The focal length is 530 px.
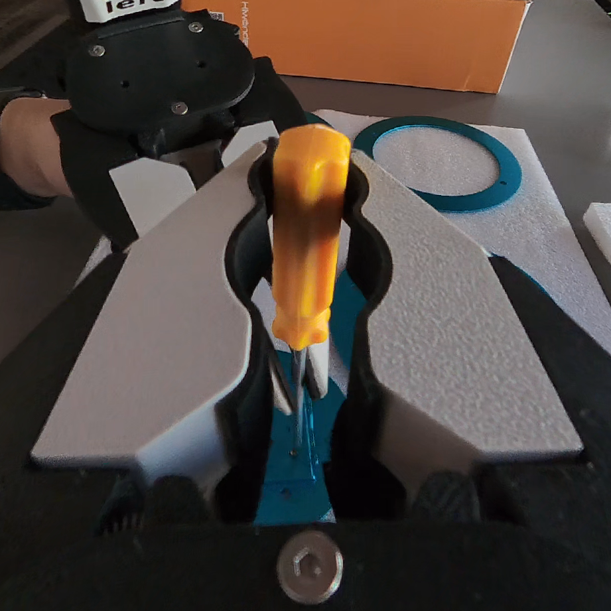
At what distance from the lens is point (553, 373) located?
0.076 m

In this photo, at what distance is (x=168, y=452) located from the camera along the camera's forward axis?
7.0cm

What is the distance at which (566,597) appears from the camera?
54 millimetres

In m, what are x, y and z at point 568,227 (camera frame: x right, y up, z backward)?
(0.165, 0.053, -0.324)

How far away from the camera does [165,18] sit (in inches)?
7.94

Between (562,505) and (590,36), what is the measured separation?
65.8 centimetres

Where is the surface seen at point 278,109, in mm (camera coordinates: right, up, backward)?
(-10, 80, -201)

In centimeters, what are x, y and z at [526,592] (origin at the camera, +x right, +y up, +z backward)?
(2.0, -2.4, -5.5)

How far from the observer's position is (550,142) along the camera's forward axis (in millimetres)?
393

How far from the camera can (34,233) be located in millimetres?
305

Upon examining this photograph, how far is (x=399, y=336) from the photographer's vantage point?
8.1 cm

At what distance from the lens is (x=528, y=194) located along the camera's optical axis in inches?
13.61

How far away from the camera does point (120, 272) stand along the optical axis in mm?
93
